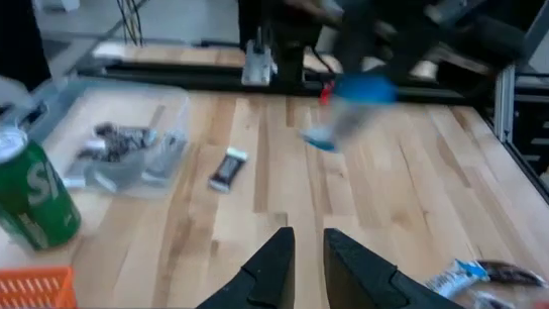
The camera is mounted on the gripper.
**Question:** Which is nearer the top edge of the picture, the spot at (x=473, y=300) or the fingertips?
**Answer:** the fingertips

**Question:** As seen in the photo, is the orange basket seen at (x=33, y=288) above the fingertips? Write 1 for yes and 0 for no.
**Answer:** 0

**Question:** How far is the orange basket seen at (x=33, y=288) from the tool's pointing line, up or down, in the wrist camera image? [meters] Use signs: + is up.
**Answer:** -0.125

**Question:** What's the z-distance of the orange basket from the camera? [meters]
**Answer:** 0.280

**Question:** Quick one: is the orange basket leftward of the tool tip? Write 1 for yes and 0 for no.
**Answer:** 1

